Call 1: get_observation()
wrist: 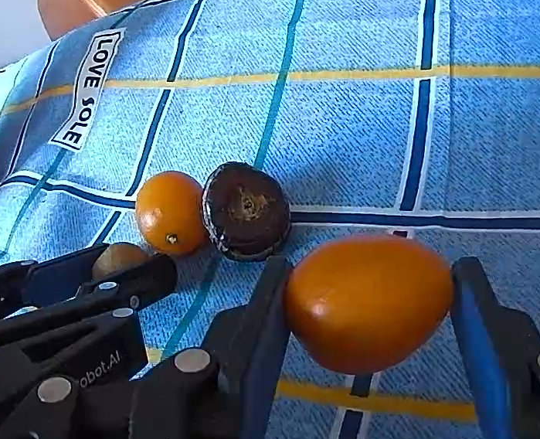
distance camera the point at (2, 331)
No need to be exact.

129mm

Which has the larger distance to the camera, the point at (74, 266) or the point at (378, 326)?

the point at (74, 266)

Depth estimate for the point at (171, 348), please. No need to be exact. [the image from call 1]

182mm

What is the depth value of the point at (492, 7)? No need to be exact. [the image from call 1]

200mm

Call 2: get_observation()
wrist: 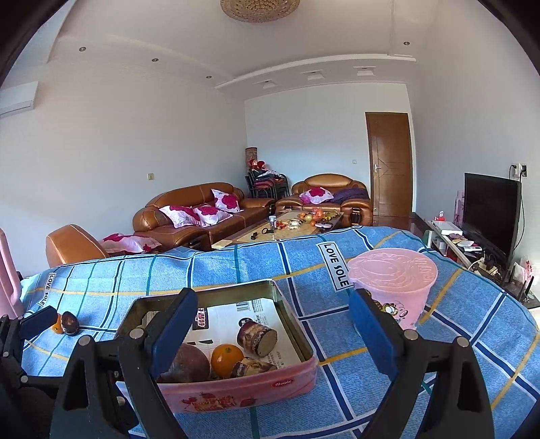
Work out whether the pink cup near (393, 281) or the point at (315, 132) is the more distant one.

the point at (315, 132)

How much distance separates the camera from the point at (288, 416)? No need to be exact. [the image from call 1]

149mm

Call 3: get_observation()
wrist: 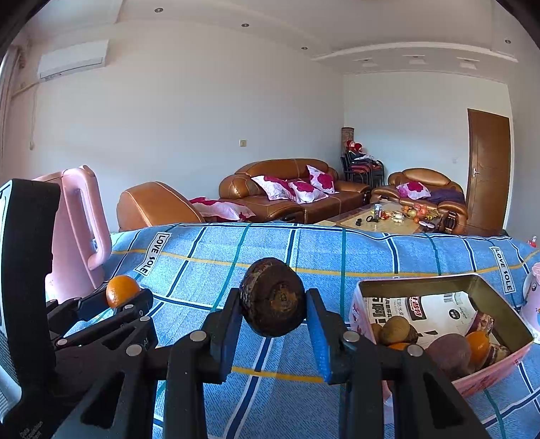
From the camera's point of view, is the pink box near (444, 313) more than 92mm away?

yes

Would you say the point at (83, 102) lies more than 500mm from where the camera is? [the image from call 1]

no

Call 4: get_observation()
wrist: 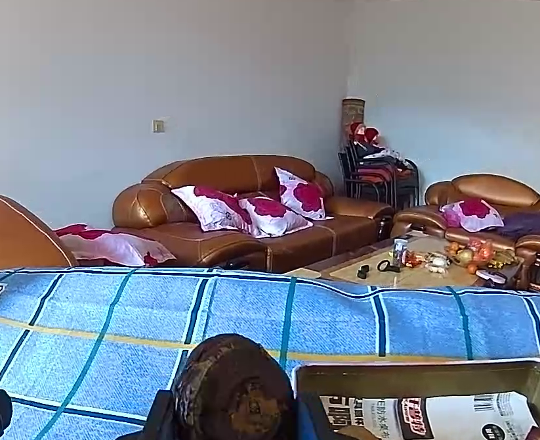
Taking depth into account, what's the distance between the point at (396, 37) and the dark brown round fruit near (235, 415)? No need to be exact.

4733mm

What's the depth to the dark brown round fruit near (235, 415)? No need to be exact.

97mm

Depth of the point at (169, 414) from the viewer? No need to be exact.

94mm

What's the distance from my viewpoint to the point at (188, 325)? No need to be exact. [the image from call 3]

222mm

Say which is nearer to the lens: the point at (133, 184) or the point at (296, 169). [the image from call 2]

the point at (133, 184)

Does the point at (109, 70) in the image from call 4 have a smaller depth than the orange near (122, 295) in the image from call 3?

no

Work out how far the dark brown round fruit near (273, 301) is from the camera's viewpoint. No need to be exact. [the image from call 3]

103mm

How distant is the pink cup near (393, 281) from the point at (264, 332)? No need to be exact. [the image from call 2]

136mm

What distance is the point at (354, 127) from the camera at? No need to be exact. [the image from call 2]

3479mm

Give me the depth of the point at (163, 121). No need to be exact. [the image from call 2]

2379mm

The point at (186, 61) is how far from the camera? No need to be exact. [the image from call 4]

2812mm

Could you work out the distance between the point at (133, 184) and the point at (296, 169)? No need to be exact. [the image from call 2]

3081mm

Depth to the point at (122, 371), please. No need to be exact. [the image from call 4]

285mm

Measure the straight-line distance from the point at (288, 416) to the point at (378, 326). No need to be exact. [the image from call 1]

68mm

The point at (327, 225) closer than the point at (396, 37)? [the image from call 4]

yes

